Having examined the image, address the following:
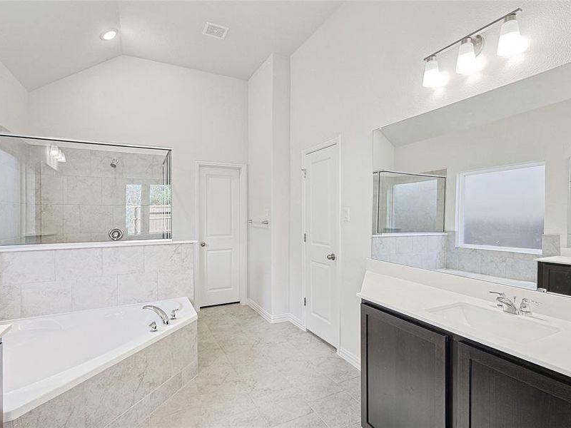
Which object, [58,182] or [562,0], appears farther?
[58,182]

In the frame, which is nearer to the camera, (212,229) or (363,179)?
(363,179)

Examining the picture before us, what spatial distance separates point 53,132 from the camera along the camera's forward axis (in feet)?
12.6

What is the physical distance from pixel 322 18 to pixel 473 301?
2.88 m

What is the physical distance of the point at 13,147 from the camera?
2.89 metres

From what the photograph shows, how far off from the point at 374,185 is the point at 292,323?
216 cm

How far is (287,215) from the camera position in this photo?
13.4 feet

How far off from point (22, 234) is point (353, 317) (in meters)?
2.95

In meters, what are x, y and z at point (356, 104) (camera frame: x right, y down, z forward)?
(0.61, -0.93, 2.77)

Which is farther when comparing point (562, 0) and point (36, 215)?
point (36, 215)

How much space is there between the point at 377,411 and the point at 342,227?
59.5 inches

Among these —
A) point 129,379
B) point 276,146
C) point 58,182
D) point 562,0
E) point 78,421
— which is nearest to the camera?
point 562,0

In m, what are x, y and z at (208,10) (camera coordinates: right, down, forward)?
(-0.73, -1.94, 3.14)

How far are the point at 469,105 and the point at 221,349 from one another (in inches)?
113

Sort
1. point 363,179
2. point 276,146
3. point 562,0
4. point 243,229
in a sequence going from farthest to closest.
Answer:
1. point 243,229
2. point 276,146
3. point 363,179
4. point 562,0

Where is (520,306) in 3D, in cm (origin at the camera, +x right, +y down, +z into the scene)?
(107, 42, 146)

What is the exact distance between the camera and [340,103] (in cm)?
300

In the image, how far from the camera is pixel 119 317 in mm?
2865

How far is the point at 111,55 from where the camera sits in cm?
401

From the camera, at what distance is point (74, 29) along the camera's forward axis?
10.1ft

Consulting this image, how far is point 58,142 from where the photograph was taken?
3096 millimetres

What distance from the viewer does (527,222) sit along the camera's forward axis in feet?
5.11

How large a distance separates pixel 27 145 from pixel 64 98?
1.18 m
